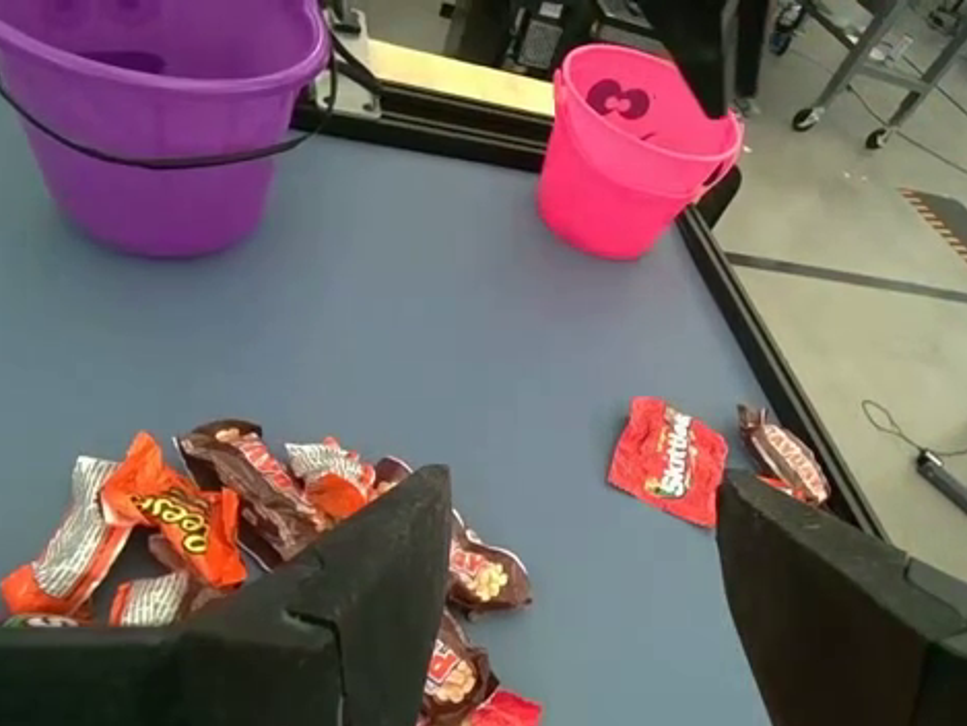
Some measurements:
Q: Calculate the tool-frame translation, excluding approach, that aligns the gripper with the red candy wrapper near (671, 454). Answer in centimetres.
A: Go 8.0 centimetres right and 13.8 centimetres down.
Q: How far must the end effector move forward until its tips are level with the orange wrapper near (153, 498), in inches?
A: About 5.5 inches along the axis.
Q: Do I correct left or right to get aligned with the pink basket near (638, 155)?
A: Right, I think.
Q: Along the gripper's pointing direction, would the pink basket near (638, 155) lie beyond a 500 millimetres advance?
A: No
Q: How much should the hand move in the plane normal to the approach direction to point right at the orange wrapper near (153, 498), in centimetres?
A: It's 16.3 centimetres left and 8.6 centimetres down in the gripper's frame.
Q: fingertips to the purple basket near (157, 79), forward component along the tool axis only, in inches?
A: 8.4 inches or so.
